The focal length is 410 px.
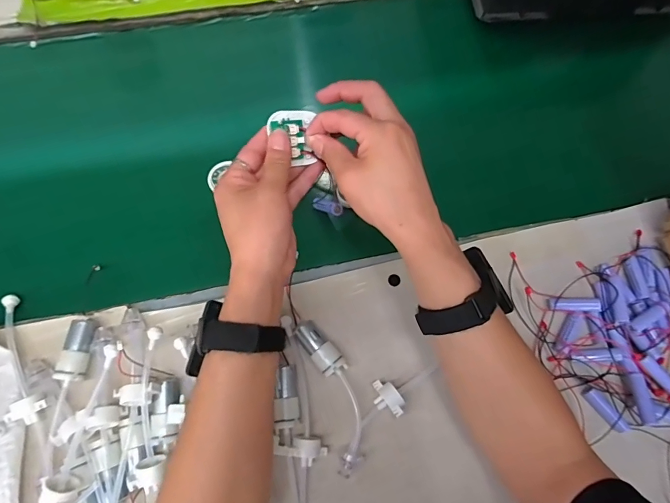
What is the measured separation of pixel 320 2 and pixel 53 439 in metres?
0.640

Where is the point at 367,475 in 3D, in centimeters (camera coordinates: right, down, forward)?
(3.2, 22.3, 40.0)

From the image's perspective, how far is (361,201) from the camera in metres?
0.331

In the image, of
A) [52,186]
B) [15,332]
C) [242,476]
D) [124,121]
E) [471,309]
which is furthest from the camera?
[124,121]

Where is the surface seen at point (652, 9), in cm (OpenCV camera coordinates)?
(47.4, -36.0, 60.1)

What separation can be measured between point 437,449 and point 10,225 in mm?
524

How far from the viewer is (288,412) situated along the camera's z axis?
394 millimetres

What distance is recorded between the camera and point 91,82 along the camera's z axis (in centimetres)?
55.0

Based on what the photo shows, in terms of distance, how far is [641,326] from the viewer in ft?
1.461

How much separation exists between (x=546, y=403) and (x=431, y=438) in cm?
12.4

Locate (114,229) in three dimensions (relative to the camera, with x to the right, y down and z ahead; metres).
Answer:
(-0.294, -0.029, 0.544)

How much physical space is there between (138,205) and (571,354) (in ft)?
1.871

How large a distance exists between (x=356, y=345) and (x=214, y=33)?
0.493 m

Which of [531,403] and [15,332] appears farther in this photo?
[15,332]

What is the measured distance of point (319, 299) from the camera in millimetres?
446

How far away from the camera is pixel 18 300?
44.8cm

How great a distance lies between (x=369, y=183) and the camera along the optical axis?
323 millimetres

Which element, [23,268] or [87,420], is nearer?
[87,420]

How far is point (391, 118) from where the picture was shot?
34.2cm

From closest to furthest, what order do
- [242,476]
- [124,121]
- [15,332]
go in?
[242,476] → [15,332] → [124,121]

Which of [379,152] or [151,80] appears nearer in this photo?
[379,152]

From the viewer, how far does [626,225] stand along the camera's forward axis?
485mm

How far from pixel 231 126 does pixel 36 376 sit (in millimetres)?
414
